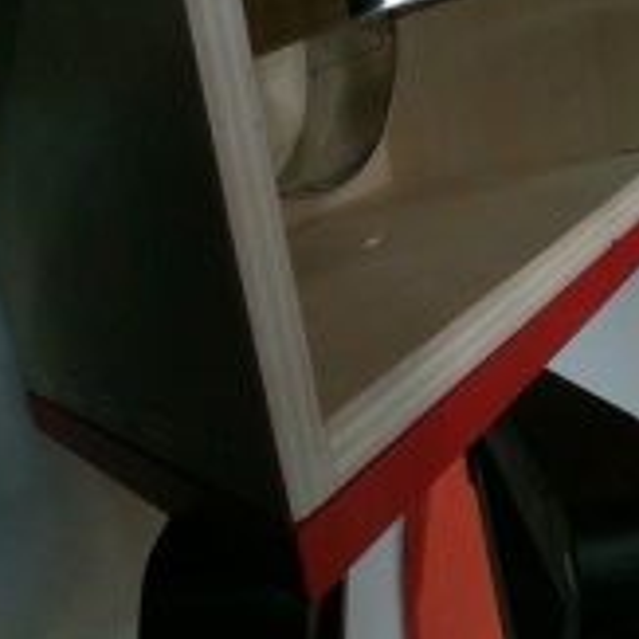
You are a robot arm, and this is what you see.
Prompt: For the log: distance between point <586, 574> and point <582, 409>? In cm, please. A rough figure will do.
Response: Somewhere around 3 centimetres.

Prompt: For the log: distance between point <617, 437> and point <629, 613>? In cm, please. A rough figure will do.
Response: Somewhere around 2 centimetres.

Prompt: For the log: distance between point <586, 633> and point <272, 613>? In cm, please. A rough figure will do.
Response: Somewhere around 4 centimetres.

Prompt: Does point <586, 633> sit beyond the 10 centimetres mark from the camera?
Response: no

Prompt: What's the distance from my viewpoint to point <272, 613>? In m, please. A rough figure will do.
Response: Looks like 0.07 metres.

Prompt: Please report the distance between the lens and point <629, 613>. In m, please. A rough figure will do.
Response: About 0.07 metres from the camera.

